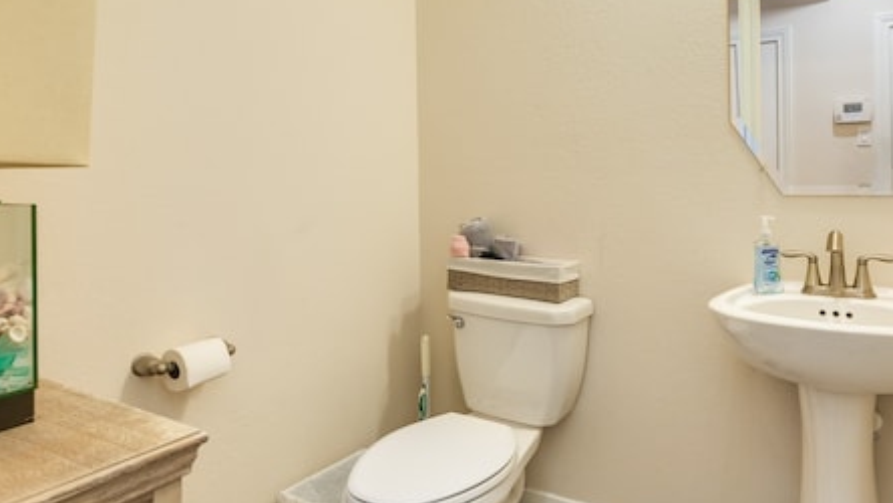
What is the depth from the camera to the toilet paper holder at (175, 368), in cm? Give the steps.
Edge pixels: (131, 372), (236, 349)
Real span across the view ~ 23.2 cm
Span in the image = sqrt((236 - 131)**2 + (372 - 349)**2) = 107 px
Focal length ~ 600 px
Depth = focal length * real span / span in the image = 600 * 23.2 / 107 = 130.1 cm
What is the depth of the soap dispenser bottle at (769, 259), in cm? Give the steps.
Edge pixels: (767, 215), (767, 294)
Real span across the view ~ 19.0 cm
Span in the image = 294 - 215 = 79 px
Depth = focal length * real span / span in the image = 600 * 19.0 / 79 = 144.3 cm
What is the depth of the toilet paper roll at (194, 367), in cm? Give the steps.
Edge pixels: (166, 374), (233, 355)
Real span across the view ~ 15.3 cm
Span in the image = sqrt((233 - 166)**2 + (374 - 355)**2) = 70 px
Depth = focal length * real span / span in the image = 600 * 15.3 / 70 = 131.1 cm
